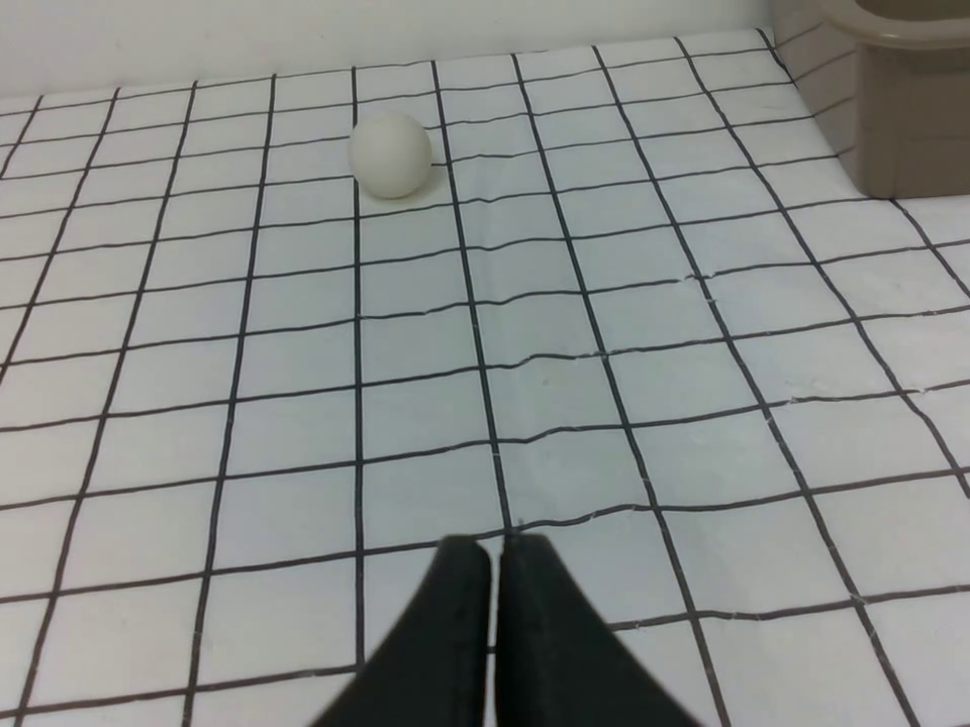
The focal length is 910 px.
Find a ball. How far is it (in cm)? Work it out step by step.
Position in the image: (391, 154)
Edges: (390, 111), (390, 198)
Apparent span = 198 - 111 = 87 px
Physical span: about 4.0 cm
Distance = focal length * physical span / apparent span = 910 * 4.0 / 87 = 41.8 cm
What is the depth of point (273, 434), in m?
0.327
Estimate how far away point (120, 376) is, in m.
0.355
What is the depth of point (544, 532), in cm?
28.6
